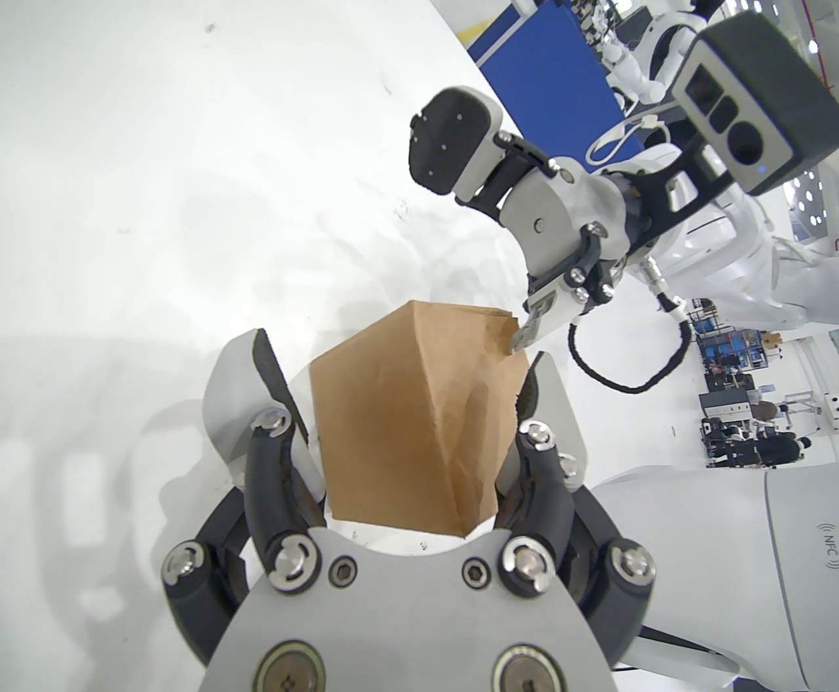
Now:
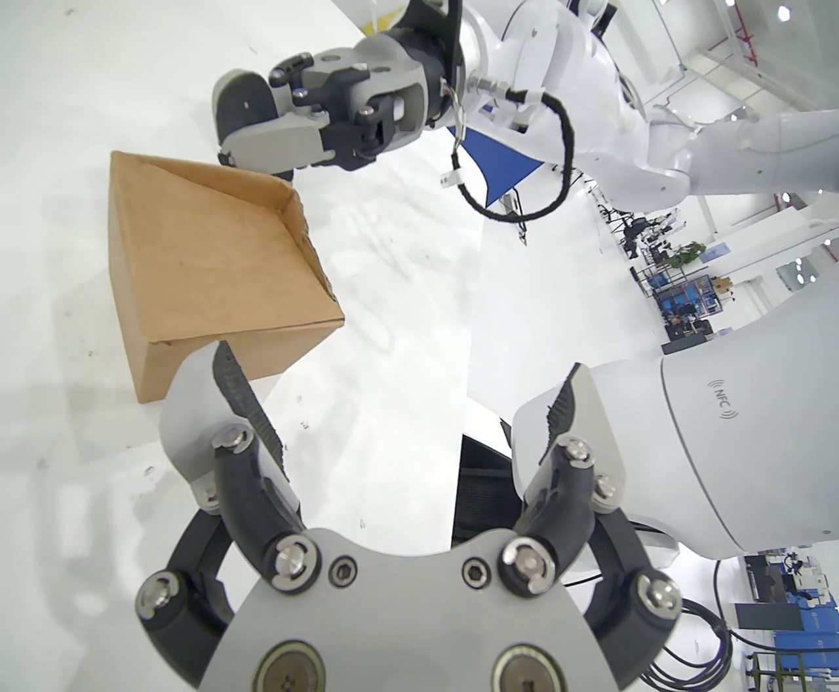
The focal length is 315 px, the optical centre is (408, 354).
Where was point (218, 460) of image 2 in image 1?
on the gripper
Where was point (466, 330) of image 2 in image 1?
hidden
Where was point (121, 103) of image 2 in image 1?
[269, 161]
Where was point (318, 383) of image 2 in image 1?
hidden
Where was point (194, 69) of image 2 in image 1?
[337, 118]
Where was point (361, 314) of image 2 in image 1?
hidden
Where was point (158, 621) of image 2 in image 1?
on the gripper
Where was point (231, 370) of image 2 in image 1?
on the gripper
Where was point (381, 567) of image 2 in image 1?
on the gripper
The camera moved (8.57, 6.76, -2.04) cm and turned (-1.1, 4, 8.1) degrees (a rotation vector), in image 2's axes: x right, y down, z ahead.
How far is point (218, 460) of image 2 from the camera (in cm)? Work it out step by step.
Match in image 1: it moves with the camera, so can't triangulate
Depth ≈ 7.2 cm
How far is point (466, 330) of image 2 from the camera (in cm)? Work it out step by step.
Match in image 1: hidden, so can't triangulate
Depth ≈ 38.1 cm
